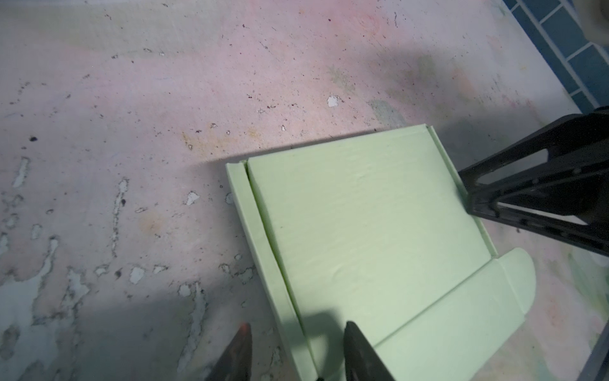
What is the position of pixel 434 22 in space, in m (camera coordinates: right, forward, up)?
(0.192, 0.347, 0.230)

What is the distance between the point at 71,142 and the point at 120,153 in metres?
0.03

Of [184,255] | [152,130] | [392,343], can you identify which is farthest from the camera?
[152,130]

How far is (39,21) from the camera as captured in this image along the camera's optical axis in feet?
0.47

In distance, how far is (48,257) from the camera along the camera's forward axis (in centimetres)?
10.1

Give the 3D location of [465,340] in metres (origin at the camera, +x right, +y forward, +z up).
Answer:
(0.091, 0.119, -0.079)

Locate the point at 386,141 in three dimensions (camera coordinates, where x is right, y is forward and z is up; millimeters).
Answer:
(56, 153, 31)

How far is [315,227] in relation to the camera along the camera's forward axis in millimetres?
108

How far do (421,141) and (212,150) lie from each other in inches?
6.04

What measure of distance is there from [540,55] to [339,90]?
0.52m

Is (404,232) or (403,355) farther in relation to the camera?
(404,232)

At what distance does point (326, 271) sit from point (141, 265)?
0.333 ft

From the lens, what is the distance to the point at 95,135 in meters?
0.13

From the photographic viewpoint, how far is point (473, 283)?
13.5 centimetres

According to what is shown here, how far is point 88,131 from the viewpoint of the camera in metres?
0.13

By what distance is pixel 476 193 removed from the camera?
0.15 metres

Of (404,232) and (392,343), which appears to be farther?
(404,232)

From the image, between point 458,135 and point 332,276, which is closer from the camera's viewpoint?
point 332,276

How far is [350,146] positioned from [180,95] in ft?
0.42

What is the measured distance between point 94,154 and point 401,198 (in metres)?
0.19

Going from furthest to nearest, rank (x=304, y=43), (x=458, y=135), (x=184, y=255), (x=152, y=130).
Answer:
(x=458, y=135), (x=304, y=43), (x=152, y=130), (x=184, y=255)

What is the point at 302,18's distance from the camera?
239mm

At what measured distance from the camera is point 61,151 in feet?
0.39
